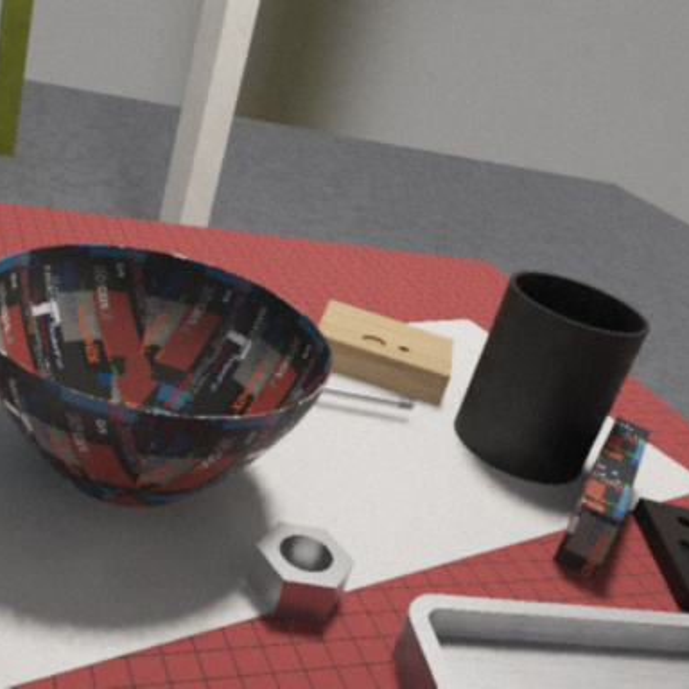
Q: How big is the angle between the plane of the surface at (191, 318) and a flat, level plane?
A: about 63°
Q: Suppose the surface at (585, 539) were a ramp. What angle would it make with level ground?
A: about 90°
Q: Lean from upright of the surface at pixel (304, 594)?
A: about 0°
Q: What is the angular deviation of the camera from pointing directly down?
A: about 66°
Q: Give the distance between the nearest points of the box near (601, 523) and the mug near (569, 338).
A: about 0.2 inches
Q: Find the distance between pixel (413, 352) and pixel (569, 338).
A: about 5.0 inches
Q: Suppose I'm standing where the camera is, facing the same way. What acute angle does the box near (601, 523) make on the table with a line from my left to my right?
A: about 66°
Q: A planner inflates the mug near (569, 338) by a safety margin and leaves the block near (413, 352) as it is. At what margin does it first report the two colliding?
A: about 0.5 inches
